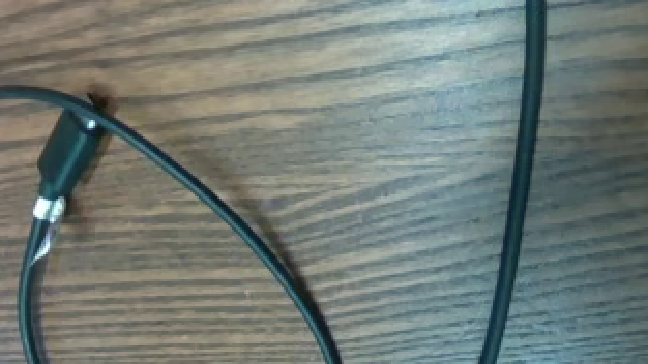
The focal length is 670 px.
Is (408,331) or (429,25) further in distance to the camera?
(408,331)

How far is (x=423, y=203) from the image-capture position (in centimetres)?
16.4

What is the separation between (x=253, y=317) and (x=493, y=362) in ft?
0.222

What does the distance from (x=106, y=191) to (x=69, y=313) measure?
1.78 inches

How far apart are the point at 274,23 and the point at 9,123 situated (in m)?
0.087

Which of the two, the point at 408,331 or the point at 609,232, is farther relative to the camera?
the point at 408,331

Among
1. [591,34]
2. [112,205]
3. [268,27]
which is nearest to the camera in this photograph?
[591,34]

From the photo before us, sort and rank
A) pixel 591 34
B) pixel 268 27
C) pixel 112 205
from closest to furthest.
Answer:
pixel 591 34 < pixel 268 27 < pixel 112 205

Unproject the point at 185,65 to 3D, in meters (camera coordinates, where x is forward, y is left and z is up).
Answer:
(0.176, 0.034, 0.029)

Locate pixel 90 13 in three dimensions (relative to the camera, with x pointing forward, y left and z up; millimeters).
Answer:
(181, 58, 43)

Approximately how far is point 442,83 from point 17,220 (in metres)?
0.134

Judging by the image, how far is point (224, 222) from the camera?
0.186 meters

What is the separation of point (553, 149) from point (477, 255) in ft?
0.107

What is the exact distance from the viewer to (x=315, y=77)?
0.164m

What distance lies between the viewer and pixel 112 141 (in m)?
0.191

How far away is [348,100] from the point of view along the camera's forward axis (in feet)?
0.534

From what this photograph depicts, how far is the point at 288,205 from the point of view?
0.177 meters

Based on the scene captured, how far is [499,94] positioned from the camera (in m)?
0.149

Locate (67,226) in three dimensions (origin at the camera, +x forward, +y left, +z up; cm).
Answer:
(20.6, 7.3, -1.3)

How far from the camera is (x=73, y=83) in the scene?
19.0 centimetres

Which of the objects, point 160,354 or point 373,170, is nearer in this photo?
point 373,170

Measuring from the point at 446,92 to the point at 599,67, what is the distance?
35 millimetres

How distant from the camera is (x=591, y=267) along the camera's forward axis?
0.502 feet
